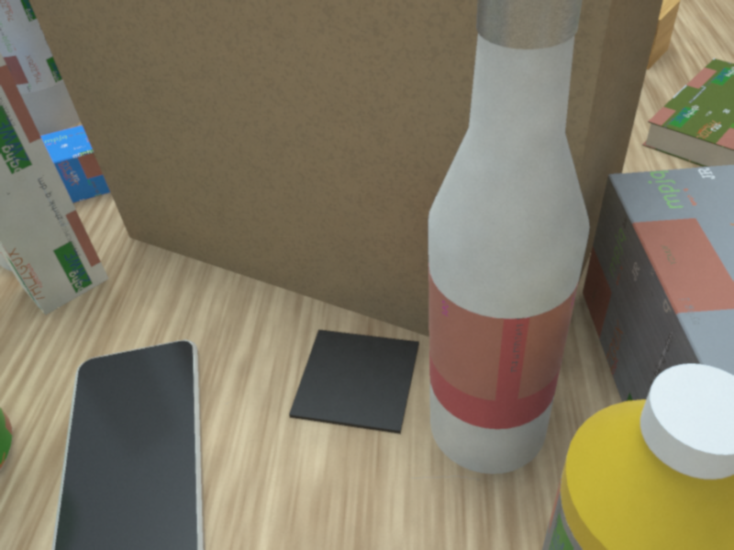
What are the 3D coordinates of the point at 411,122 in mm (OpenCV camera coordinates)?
(20, -68, 299)

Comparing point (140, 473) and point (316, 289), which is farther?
point (316, 289)

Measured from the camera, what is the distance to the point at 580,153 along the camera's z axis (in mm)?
271

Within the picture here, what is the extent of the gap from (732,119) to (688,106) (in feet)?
0.107

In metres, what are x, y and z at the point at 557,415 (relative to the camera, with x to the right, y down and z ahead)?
(0.100, 0.074, 0.353)

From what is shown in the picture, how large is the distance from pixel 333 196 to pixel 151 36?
121 mm

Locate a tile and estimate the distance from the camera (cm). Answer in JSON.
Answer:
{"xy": [356, 381], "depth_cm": 37.3}

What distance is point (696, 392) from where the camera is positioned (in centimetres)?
19.1

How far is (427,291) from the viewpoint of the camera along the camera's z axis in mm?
370

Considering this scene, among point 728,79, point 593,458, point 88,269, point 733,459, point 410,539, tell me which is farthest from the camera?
point 728,79

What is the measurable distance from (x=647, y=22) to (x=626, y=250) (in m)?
0.125

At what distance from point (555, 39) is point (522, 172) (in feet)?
0.144

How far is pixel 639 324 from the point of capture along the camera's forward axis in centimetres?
32.2

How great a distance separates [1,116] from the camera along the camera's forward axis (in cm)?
35.4

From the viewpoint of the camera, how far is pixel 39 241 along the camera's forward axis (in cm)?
40.4

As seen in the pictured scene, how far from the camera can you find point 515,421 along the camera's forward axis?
0.300 m

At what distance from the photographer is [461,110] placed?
11.15 inches

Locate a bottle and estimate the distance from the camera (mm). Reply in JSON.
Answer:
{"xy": [506, 243], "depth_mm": 231}

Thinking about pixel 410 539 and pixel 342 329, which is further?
pixel 342 329
